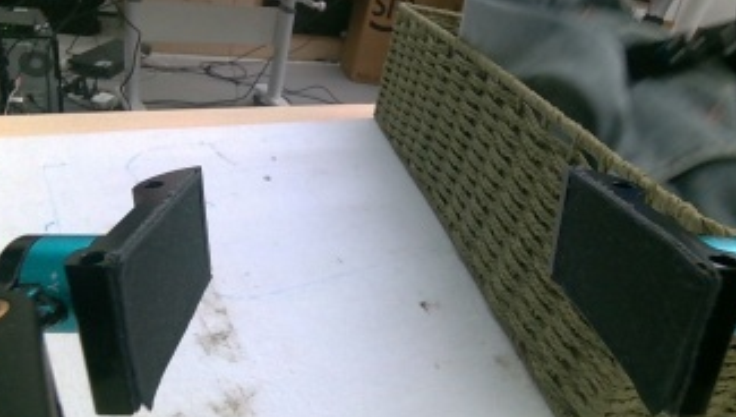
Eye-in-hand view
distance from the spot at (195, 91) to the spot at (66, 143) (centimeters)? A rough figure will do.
192 centimetres
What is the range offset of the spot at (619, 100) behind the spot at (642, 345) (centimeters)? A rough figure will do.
19 centimetres
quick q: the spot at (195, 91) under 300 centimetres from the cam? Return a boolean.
true
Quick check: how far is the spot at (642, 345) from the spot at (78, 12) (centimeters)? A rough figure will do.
286 centimetres
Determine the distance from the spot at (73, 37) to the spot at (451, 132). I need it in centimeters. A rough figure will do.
265 centimetres
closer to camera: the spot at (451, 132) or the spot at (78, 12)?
the spot at (451, 132)
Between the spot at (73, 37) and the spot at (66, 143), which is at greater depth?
the spot at (73, 37)
